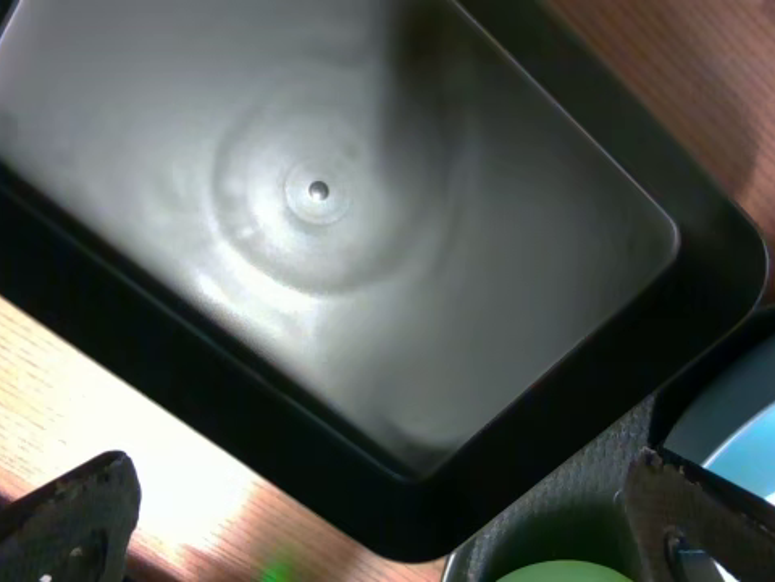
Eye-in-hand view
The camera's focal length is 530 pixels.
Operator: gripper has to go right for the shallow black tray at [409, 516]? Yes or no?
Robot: yes
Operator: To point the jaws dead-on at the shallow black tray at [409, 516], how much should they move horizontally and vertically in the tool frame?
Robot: right: 1 cm, down: 12 cm
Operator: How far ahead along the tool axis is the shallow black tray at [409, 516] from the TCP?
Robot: approx. 10 cm
